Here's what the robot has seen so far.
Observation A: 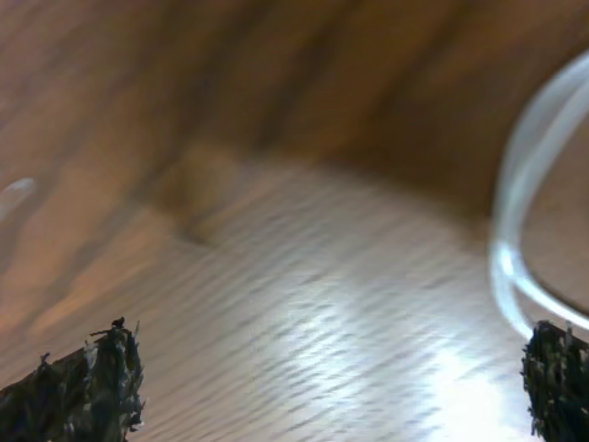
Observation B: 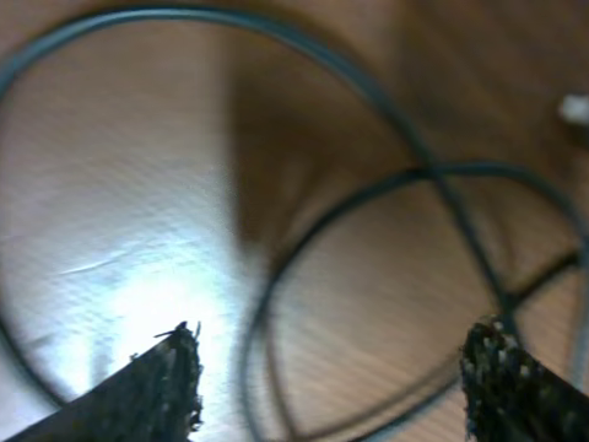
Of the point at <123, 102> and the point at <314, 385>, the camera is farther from the point at <314, 385>.
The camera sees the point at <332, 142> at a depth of 125 mm.
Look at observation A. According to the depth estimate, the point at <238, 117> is 118 mm from the camera.
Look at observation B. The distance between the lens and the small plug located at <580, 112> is 128 mm.
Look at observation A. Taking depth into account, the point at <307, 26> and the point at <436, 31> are 35 mm apart.
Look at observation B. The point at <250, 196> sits 128 mm from the camera.
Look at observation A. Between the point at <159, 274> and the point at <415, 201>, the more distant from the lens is the point at <159, 274>.
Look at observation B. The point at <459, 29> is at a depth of 120 mm.
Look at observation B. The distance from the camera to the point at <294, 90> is 121 mm.
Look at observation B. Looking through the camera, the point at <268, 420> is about 148 mm away.
